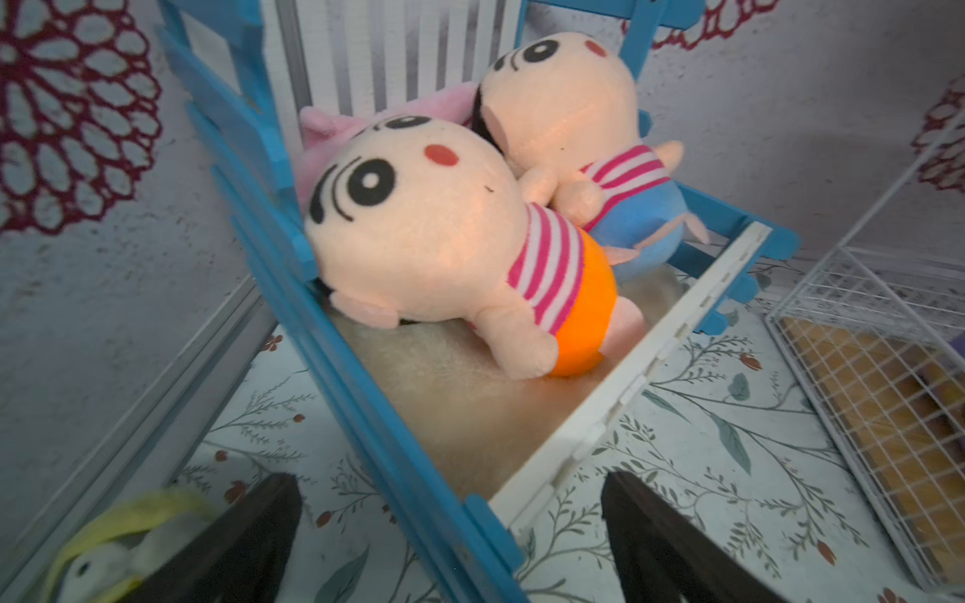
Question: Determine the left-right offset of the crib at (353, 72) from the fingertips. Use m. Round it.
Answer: left by 0.07 m

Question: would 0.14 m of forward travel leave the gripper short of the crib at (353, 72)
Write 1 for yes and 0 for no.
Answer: 1

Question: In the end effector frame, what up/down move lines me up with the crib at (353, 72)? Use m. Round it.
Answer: up by 0.11 m

